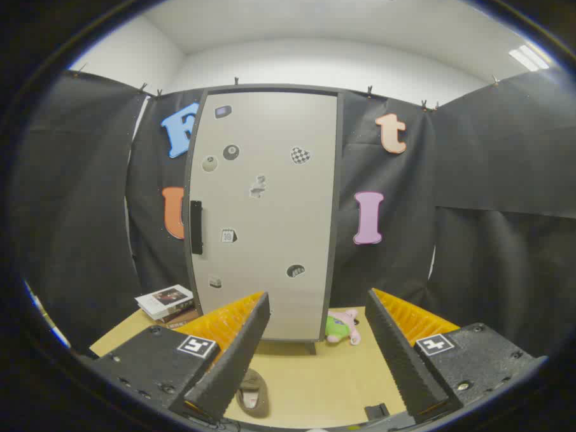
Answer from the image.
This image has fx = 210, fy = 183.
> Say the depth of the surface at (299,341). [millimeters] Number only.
547
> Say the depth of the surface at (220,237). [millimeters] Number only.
510
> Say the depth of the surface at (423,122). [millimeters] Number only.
959
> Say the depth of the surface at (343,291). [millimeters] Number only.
1101
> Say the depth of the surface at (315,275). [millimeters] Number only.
522
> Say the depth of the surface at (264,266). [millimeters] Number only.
519
